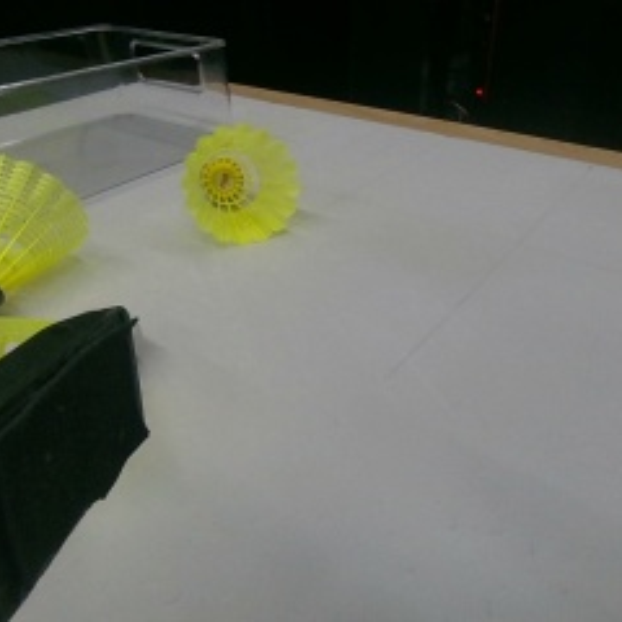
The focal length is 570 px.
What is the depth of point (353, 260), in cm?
30.0
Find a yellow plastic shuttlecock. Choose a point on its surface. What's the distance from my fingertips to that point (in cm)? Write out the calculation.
Where the fingertips would meet: at (411, 343), depth: about 11.2 cm
Yellow plastic shuttlecock: at (239, 182), depth: about 32.9 cm
Forward = object depth - fingertip depth = 32.9 - 11.2 = 21.7 cm
Right of the fingertips: about -8.3 cm
Down from the fingertips: about -8.1 cm
Straight-line distance = sqrt(forward^2 + right^2 + down^2) = sqrt(21.7^2 + (-8.3)^2 + (-8.1)^2) = 24.6 cm
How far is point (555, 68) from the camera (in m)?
1.630
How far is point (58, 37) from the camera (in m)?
0.439
